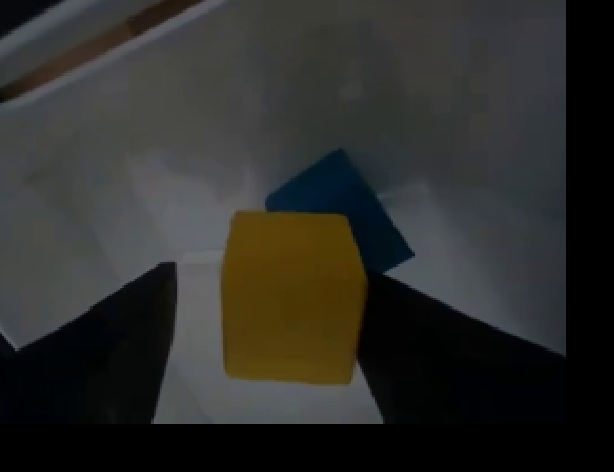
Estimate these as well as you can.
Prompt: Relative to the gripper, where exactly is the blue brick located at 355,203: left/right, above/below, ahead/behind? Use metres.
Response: Right by 0.027 meters; up by 0.021 meters; forward by 0.009 meters.

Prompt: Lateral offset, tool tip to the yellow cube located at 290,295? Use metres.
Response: Right by 0.004 meters.

